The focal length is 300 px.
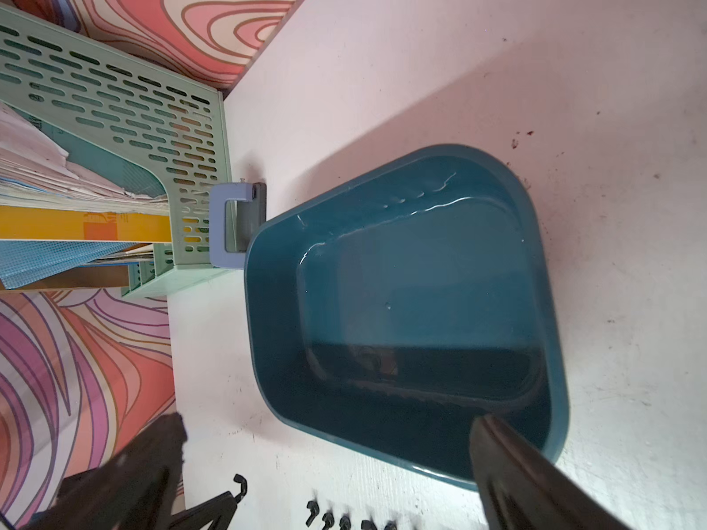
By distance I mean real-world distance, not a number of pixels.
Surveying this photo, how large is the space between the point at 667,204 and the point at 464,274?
102mm

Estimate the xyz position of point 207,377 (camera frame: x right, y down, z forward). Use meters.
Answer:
(-0.265, 0.189, 0.516)

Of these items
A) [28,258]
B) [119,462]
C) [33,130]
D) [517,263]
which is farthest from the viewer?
[28,258]

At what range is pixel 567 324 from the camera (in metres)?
0.181

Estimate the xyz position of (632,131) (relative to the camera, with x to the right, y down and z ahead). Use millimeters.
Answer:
(142, -64, 163)

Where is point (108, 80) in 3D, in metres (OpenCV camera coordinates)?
(-0.296, -0.208, 0.336)

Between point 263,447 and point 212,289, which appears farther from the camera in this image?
point 212,289

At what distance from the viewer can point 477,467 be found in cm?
8.9

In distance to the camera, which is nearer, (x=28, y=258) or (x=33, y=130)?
(x=33, y=130)

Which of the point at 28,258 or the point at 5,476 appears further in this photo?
the point at 5,476

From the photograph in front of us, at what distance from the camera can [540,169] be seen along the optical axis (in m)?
0.188

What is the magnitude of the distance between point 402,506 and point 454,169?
0.259 meters

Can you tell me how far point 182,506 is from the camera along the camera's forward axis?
0.619 meters

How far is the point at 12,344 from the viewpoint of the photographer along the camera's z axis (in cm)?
49.5

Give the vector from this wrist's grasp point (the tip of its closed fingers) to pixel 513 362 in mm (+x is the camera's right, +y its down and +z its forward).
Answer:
(108, 8, 103)

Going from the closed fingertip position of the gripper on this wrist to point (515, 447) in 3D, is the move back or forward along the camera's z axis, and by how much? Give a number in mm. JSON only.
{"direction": "back", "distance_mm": 19}

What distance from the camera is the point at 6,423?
47.7 cm

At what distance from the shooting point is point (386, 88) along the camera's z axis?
0.258 meters

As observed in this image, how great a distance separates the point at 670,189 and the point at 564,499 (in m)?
0.167

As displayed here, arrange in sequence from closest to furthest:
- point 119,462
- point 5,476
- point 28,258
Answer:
point 119,462
point 28,258
point 5,476

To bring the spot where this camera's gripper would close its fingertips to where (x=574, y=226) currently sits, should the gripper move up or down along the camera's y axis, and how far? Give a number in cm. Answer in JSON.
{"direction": "up", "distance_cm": 7.1}

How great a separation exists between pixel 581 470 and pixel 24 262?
57.4 centimetres

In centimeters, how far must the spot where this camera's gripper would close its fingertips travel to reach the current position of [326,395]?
20.5

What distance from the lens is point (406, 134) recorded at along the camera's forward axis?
246 millimetres

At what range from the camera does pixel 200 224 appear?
394 mm

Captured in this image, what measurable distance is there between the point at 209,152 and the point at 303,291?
9.83 inches

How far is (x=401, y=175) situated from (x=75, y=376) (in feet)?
2.403
